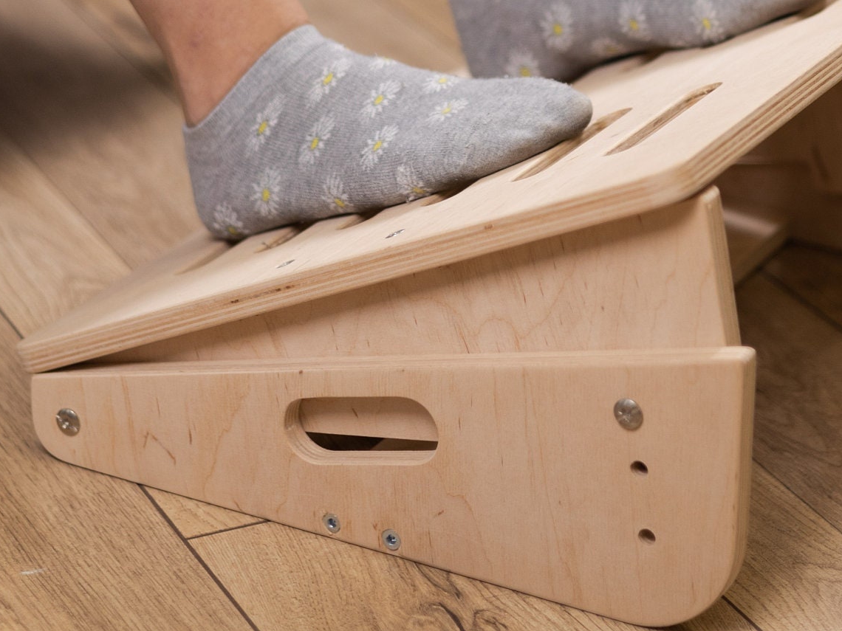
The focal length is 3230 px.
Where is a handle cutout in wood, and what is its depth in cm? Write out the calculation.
Position in the image: (362, 425)
Edge pixels: (286, 423), (437, 429)
Size in the image = √((437 − 286)² + (429 − 423)²) = 151 px
Physical size ≈ 8.1 cm
Distance from the camera = focal length × physical size ÷ size in the image = 3230 × 8.1 ÷ 151 = 173.3 cm
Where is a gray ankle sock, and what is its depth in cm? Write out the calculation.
Position in the image: (357, 135)
Edge pixels: (189, 157), (591, 108)
Size in the image = √((591 − 189)² + (157 − 108)²) = 405 px
Physical size ≈ 21.8 cm
Distance from the camera = focal length × physical size ÷ size in the image = 3230 × 21.8 ÷ 405 = 173.9 cm
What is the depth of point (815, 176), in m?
1.99
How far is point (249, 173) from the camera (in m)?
1.77
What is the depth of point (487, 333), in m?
1.66
